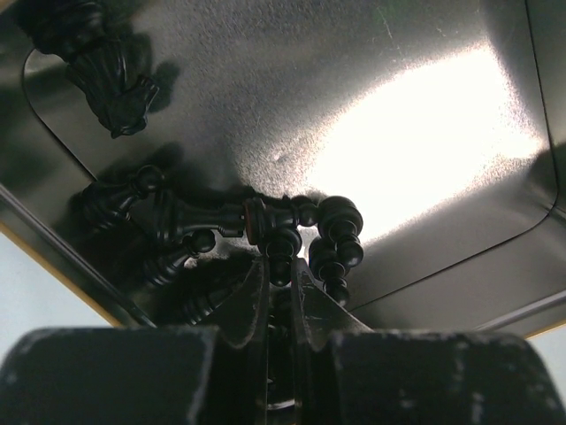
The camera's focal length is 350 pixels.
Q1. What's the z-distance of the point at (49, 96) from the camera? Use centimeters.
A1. About 13.1 centimeters

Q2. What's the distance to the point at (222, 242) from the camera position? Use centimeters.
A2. About 16.8 centimeters

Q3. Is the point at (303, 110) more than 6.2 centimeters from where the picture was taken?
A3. Yes

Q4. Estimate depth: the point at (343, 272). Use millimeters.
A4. About 160 millimeters

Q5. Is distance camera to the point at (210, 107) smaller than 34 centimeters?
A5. Yes

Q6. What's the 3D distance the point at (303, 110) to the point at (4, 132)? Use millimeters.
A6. About 106 millimeters

